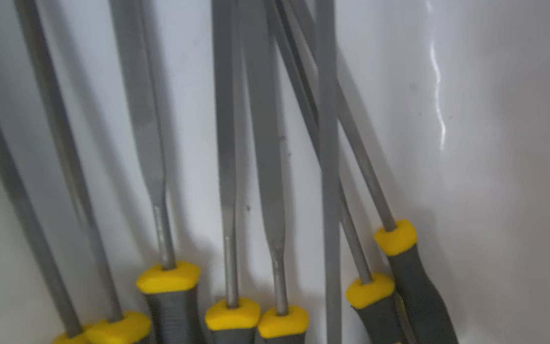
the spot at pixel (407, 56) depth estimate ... 9.7 centimetres.
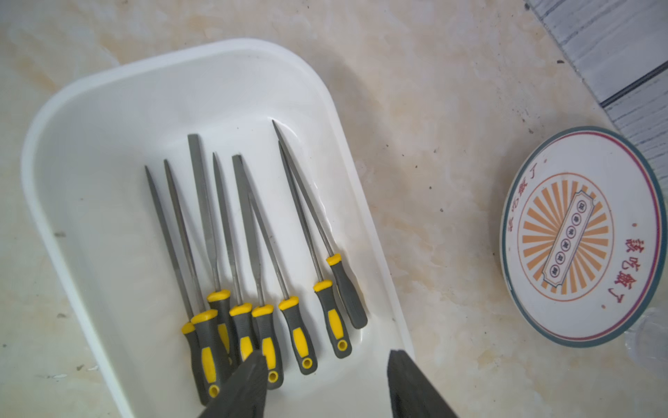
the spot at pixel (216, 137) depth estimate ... 18.1 centimetres.
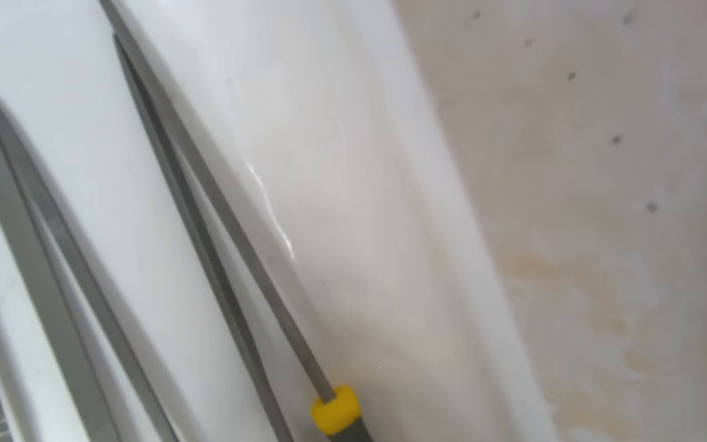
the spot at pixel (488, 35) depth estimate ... 13.7 centimetres.
